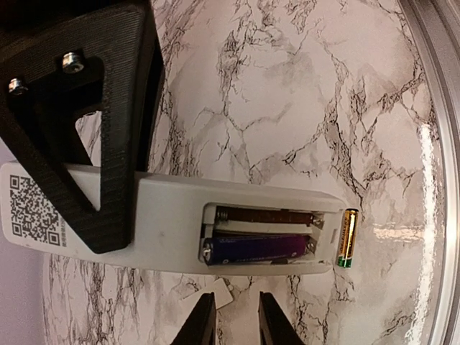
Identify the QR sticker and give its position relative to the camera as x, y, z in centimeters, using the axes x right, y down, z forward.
(-7.7, 1.6, 7.2)
